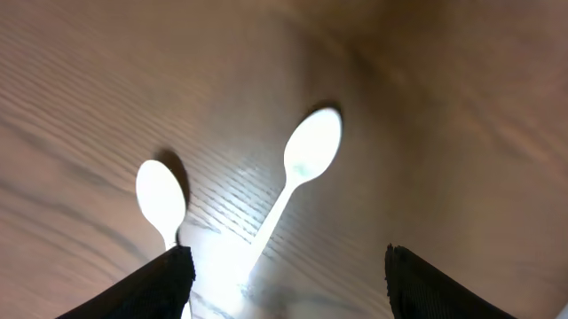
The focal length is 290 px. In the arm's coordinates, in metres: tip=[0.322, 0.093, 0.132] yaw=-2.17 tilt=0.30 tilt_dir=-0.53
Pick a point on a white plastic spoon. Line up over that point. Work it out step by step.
White plastic spoon: at (311, 147)
Where the gripper would land: (288, 174)
Error right in the image ~ 0.017 m
Error up in the image ~ 0.023 m
Image right, in the arm's axes = (cos(yaw), sin(yaw)) = (cos(-2.17), sin(-2.17)) = (-0.564, -0.826)
Image up, in the arm's axes = (-sin(yaw), cos(yaw)) = (0.826, -0.564)
Move = error right * image right + error up * image up = 0.017 * (-0.564, -0.826) + 0.023 * (0.826, -0.564) = (0.009, -0.027) m
New position = tip + move = (0.322, 0.093) + (0.009, -0.027) = (0.331, 0.066) m
Length of the move = sqrt(0.009**2 + (-0.027)**2) = 0.028 m
Lined up already (within 0.02 m)? 0.028 >= 0.02, so no
